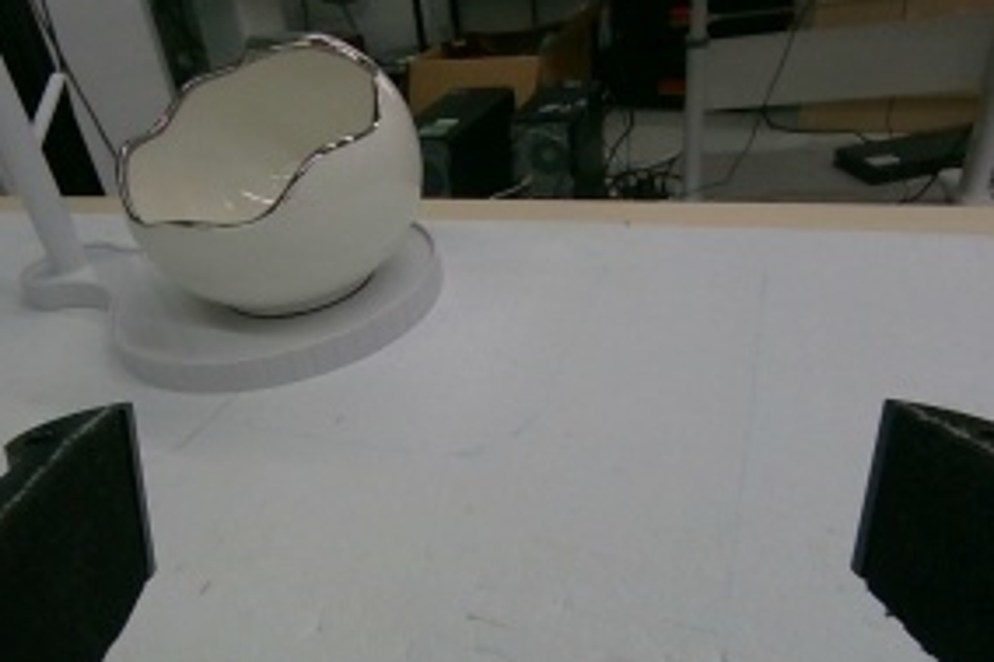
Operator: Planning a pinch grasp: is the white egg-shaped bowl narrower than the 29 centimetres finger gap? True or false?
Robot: True.
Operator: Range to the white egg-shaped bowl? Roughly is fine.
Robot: 29 centimetres or so.
